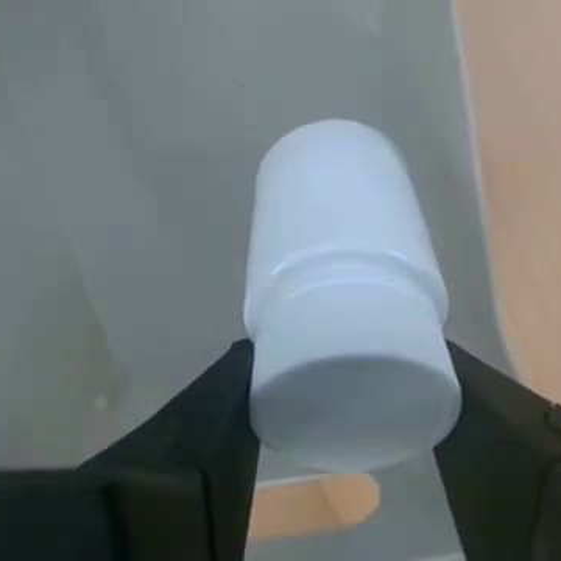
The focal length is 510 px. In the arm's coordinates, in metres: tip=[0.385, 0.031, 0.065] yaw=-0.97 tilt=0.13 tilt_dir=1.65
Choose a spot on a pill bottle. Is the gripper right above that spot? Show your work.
Pill bottle: pixel (345, 296)
Where the gripper would land: (328, 365)
Gap right in the image ≈ 0.003 m
Gap up in the image ≈ 0.024 m
Image right, in the arm's axes = (cos(yaw), sin(yaw)) = (cos(-0.97), sin(-0.97)) = (0.565, -0.825)
Image up, in the arm's axes = (-sin(yaw), cos(yaw)) = (0.825, 0.565)
Move = gap right * image right + gap up * image up = 0.003 * (0.565, -0.825) + 0.024 * (0.825, 0.565) = (0.021, 0.011) m
Goal = tip + move = (0.385, 0.031) + (0.021, 0.011) = (0.406, 0.042) m
Distance to move = sqrt(0.021^2 + 0.011^2) = 0.024 m
Lined up (within 0.02 m)? 0.024 >= 0.02, so no
